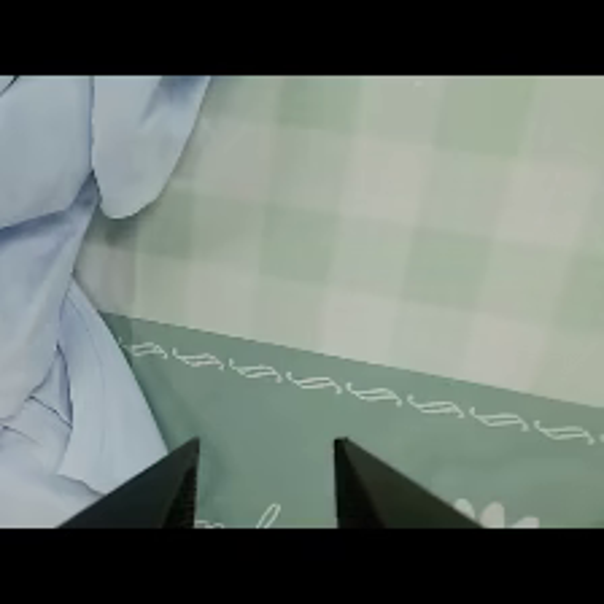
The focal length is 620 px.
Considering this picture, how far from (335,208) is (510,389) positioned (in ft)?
0.462

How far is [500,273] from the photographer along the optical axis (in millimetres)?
326

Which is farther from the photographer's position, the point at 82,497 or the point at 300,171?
the point at 82,497

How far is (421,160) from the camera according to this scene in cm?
31.4

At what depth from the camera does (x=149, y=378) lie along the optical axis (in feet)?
1.276

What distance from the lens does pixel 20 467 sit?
1.354 feet

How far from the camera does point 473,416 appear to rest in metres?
0.356

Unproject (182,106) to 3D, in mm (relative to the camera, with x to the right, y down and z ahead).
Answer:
(-42, -120, 323)

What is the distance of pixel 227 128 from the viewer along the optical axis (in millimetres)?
326

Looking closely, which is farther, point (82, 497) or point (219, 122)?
point (82, 497)

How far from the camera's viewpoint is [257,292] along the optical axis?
1.166 feet

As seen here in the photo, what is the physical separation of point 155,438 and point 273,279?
0.136 m

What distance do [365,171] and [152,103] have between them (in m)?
0.117

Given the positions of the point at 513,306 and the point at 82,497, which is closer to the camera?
the point at 513,306

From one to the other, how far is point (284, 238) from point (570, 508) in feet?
0.751

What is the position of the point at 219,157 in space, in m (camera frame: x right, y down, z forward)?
(-0.023, -0.096, 0.332)

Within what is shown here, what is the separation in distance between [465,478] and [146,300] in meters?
0.218

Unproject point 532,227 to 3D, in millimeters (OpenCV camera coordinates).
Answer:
(138, -55, 315)

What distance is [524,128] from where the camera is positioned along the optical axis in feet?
0.983

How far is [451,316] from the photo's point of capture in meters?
0.339
